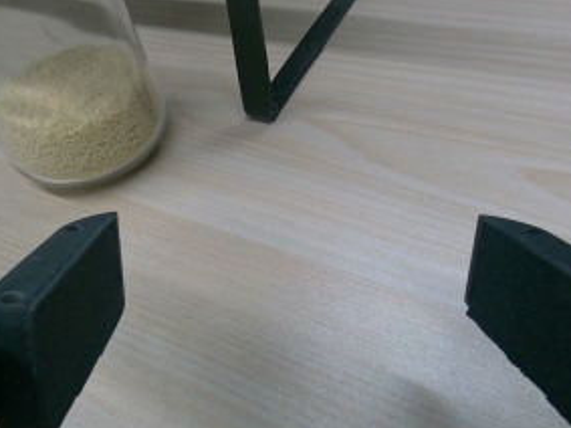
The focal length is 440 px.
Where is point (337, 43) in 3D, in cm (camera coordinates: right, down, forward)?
(2.1, -6.9, 17.8)

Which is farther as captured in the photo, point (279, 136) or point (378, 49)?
point (378, 49)

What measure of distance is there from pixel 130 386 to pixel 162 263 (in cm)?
3.1

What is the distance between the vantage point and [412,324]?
9.5 cm

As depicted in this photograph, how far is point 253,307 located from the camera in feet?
0.325

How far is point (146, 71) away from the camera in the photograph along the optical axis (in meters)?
0.124

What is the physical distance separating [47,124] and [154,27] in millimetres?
116

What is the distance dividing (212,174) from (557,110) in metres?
0.108

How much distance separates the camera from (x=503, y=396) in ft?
0.277

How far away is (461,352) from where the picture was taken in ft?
0.297

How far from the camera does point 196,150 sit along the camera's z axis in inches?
5.42

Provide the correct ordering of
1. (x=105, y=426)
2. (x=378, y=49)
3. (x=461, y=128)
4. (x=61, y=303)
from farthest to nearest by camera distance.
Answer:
(x=378, y=49), (x=461, y=128), (x=105, y=426), (x=61, y=303)

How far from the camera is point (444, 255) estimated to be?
0.106 m

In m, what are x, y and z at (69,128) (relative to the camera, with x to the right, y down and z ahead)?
(-0.056, -0.022, 0.109)

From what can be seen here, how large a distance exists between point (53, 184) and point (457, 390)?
114 mm

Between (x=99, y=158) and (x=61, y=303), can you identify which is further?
(x=99, y=158)

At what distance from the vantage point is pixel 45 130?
0.108 metres

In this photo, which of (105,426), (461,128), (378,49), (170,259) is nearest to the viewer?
(105,426)

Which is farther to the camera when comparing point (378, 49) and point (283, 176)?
point (378, 49)

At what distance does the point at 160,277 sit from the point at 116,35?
0.063 metres

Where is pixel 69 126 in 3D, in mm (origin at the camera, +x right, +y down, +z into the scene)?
(-56, -23, 109)

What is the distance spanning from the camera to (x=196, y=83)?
0.543 feet
